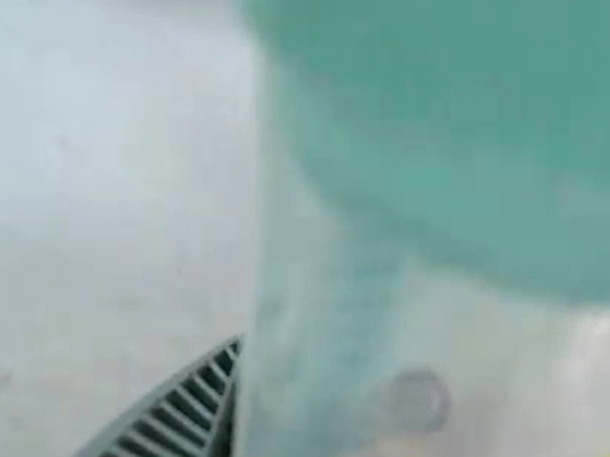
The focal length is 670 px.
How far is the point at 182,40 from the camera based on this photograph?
0.40m

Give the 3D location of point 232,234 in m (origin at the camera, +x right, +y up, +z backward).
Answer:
(-0.032, -0.003, -0.299)

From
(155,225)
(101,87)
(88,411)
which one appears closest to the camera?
(88,411)

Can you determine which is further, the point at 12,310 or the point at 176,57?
the point at 176,57

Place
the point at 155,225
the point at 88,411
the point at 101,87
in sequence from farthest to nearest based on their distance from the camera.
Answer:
the point at 101,87 > the point at 155,225 > the point at 88,411

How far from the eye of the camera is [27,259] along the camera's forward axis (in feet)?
0.93

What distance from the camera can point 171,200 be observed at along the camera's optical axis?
1.021 ft

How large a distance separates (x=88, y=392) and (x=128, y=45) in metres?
0.22

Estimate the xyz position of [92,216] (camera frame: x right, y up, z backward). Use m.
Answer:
(-0.095, 0.005, -0.302)

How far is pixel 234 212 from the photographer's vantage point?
0.31 metres

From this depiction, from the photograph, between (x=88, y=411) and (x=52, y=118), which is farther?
(x=52, y=118)

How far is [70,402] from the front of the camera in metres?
0.24

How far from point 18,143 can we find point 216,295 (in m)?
0.14

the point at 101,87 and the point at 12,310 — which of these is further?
the point at 101,87

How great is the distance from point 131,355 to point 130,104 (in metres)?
0.15

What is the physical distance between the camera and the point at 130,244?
0.29 m

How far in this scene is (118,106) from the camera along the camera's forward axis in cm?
35.4

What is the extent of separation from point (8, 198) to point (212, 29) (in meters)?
0.17

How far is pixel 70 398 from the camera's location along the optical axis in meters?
0.24

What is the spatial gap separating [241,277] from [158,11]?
23.2 cm

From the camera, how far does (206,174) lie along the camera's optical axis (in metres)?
0.32

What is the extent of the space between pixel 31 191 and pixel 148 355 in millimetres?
106

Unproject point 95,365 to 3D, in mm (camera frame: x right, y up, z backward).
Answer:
(-78, -51, -252)
